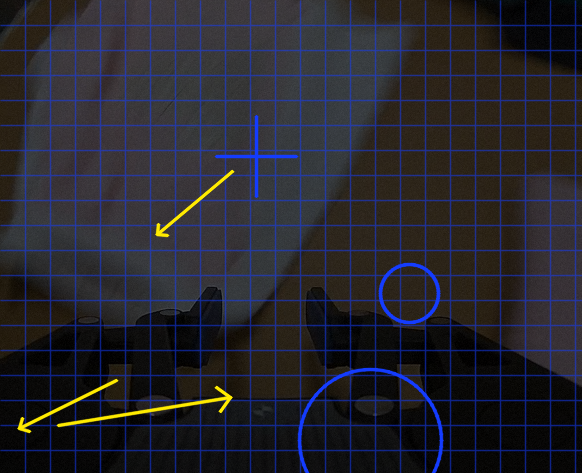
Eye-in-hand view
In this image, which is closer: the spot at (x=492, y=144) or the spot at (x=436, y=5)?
spot at (x=492, y=144)
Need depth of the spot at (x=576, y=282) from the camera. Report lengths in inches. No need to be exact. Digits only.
7
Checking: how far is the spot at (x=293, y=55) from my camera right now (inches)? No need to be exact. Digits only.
11
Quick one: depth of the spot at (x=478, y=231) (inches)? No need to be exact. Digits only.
9
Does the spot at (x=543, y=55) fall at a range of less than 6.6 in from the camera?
no
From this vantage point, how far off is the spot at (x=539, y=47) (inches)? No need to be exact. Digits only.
10
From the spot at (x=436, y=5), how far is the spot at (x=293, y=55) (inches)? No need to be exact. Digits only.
7
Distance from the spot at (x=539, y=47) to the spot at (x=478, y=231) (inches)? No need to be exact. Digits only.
8
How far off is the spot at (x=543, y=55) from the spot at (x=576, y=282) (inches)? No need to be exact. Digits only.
8
